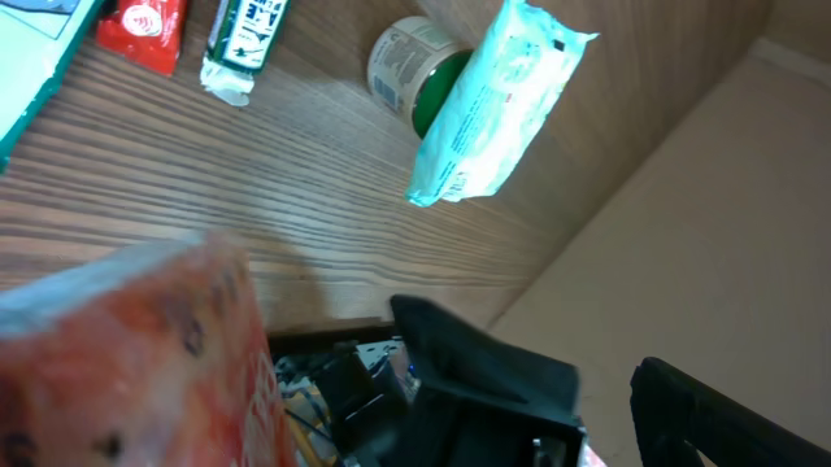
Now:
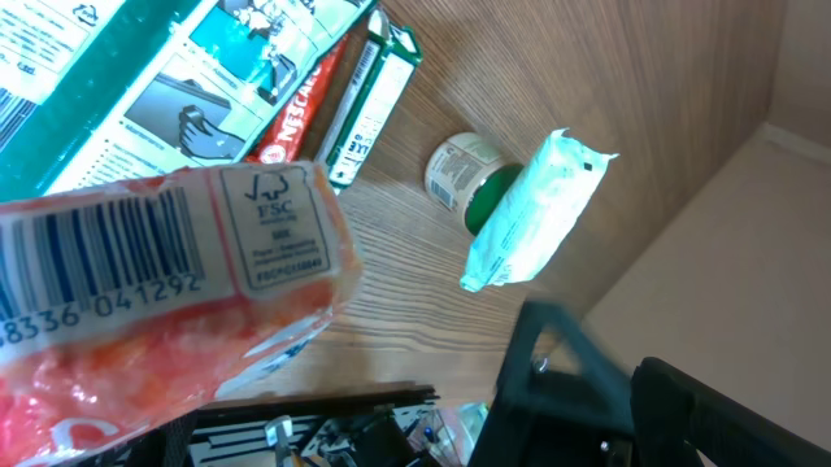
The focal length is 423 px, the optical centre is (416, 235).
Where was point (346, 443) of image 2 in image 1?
[306, 380]
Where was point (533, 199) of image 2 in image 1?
[488, 84]
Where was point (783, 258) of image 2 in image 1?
[769, 184]
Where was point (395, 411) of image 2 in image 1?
[359, 348]
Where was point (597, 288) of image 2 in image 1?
[576, 220]
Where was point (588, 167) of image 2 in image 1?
[560, 47]
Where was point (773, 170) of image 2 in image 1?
[766, 90]
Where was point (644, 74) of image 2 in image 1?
out of view
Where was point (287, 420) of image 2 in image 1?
hidden
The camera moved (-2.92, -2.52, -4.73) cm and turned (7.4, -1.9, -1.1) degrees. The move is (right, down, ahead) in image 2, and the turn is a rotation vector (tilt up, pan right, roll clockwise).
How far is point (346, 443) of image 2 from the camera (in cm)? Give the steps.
In image 1: (306, 380)
Lens distortion: small
Without the rotation = (306, 380) rotated by (-7.4, 1.9, 1.1) degrees = (312, 441)
Shift in x = 312 − 346 = -34 px
Pixels from centre = 312 − 416 = -104 px
Depth = (focal length × move right − pixels from centre × move ahead) / shift = (423 × (-2.92) − (-104) × (-4.73)) / (-34) = (-1235.16 − 491.92) / (-34) = -1727.08 / (-34) = 50.8 cm
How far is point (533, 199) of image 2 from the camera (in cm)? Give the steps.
In image 1: (488, 84)
Lens distortion: small
Without the rotation = (488, 84) rotated by (-7.4, 1.9, 1.1) degrees = (502, 144)
Shift in y = 144 − 199 = -55 px
Pixels from centre = 144 − 235 = -91 px
Depth = (focal length × move down − pixels from centre × move ahead) / shift = (423 × (-2.52) − (-91) × (-4.73)) / (-55) = (-1065.96 − 430.43) / (-55) = -1496.39 / (-55) = 27.2 cm
